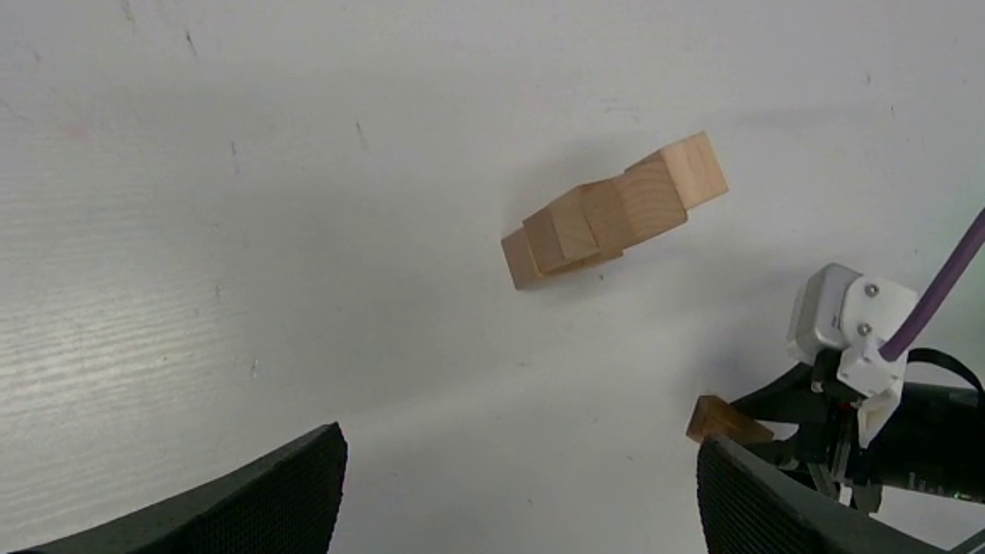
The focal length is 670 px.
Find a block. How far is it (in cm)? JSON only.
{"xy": [558, 230], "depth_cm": 33.1}
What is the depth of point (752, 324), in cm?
46.9
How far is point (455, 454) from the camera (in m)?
0.362
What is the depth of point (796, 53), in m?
0.515
